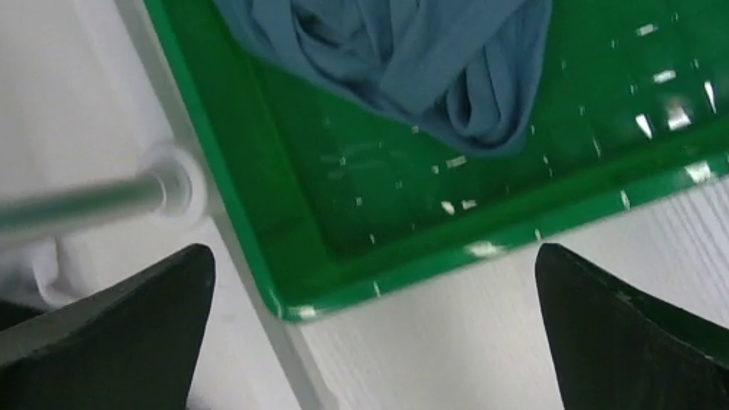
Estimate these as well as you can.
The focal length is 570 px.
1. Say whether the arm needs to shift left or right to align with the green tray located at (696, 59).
That's right.
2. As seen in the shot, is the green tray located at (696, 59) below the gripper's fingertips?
No.
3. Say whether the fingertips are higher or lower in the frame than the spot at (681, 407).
The fingertips are higher in the frame.
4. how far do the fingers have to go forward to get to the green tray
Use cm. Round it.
Something like 14 centimetres.
